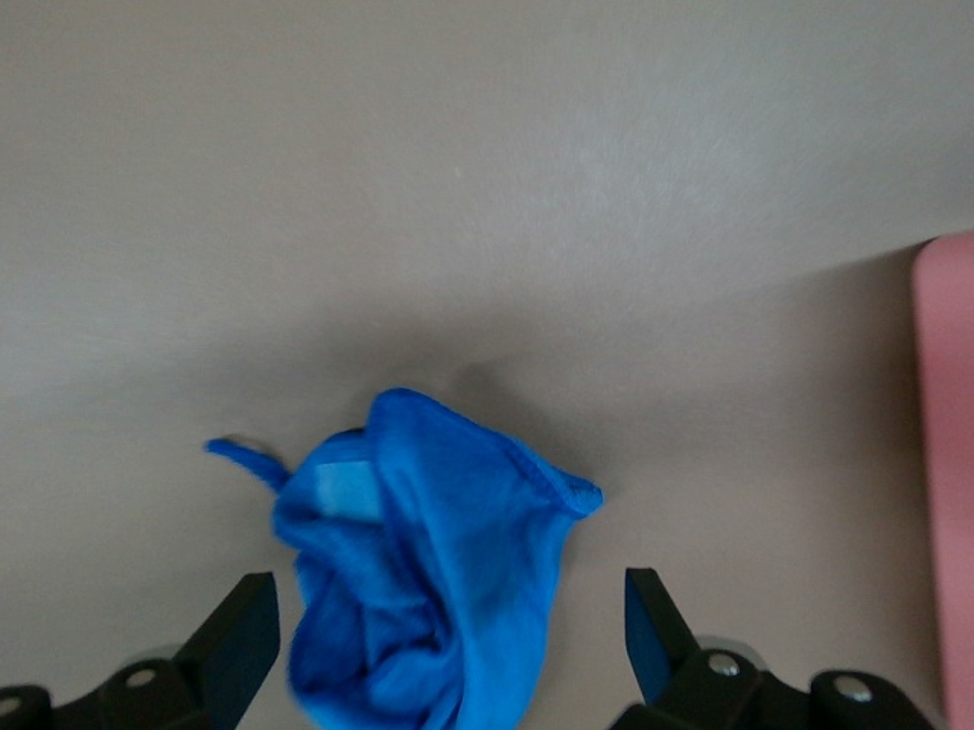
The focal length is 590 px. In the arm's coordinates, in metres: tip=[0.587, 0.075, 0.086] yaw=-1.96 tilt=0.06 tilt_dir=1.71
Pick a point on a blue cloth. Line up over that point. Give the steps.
Blue cloth: pixel (428, 523)
Spot straight below the gripper: (465, 516)
Error right in the image ≈ -0.013 m
Error up in the image ≈ -0.001 m
Image right, in the arm's axes = (cos(yaw), sin(yaw)) = (cos(-1.96), sin(-1.96)) = (-0.379, -0.925)
Image up, in the arm's axes = (-sin(yaw), cos(yaw)) = (0.925, -0.379)
Move = error right * image right + error up * image up = -0.013 * (-0.379, -0.925) + (-0.001) * (0.925, -0.379) = (0.004, 0.012) m
Target = tip + move = (0.587, 0.075) + (0.004, 0.012) = (0.591, 0.087) m
Length of the move = sqrt(0.004^2 + 0.012^2) = 0.013 m
Lined up to begin with (within 0.02 m)? 0.013 < 0.02, so yes
